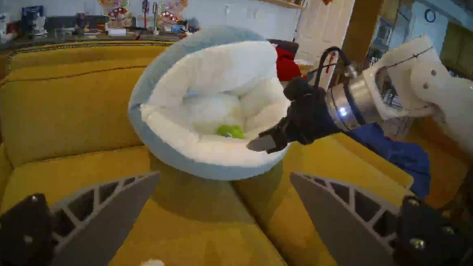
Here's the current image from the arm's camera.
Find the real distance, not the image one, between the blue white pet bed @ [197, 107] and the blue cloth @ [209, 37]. 232 millimetres.
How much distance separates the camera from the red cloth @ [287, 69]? 921 millimetres.
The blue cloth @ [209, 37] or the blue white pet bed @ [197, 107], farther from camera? The blue white pet bed.
